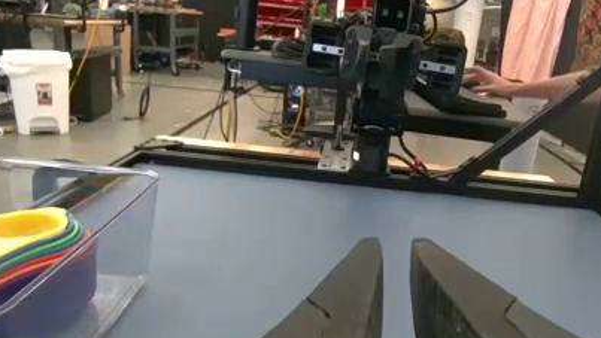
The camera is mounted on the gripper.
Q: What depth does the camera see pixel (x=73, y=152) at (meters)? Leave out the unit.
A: 3.51
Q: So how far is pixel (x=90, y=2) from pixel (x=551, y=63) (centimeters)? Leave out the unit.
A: 445
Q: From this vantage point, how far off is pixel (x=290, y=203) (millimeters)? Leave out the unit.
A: 657
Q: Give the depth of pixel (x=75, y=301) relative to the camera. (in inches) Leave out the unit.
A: 13
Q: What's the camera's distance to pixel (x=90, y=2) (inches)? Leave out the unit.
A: 190
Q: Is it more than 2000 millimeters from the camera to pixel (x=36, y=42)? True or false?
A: True.
